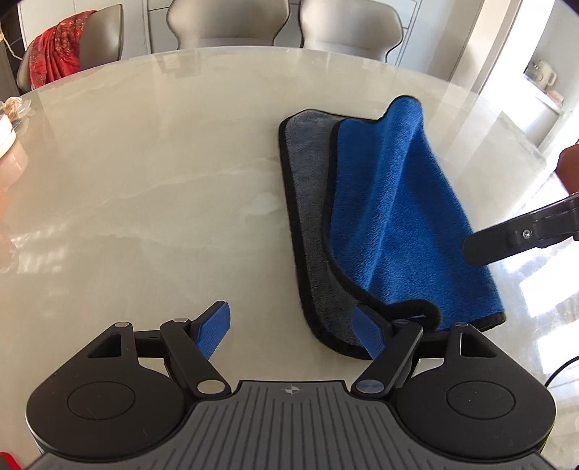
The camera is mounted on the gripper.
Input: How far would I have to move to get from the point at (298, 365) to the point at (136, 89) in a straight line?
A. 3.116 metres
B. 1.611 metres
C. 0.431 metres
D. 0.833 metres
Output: C.
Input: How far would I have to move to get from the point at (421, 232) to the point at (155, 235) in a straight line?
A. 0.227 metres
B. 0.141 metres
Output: A.
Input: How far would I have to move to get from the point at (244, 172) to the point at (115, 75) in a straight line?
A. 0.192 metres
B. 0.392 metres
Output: B.
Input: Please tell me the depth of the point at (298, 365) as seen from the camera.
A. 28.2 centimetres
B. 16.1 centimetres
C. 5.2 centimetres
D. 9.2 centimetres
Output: B.
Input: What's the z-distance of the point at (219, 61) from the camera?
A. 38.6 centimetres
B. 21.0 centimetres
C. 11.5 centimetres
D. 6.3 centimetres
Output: A.
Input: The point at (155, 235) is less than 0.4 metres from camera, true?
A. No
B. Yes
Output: B.
